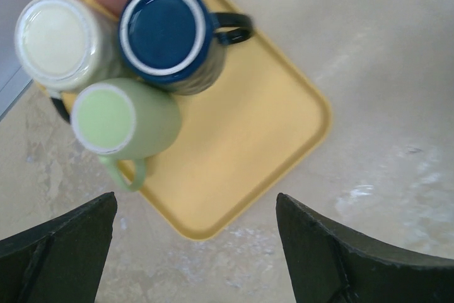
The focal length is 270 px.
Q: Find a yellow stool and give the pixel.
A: yellow stool not visible
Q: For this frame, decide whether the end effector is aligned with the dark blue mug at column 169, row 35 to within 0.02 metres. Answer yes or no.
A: no
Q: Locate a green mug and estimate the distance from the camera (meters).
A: column 128, row 120, 0.215 metres
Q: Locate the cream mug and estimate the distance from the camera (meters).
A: column 58, row 41, 0.232 metres
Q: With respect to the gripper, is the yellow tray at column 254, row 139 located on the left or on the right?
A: right
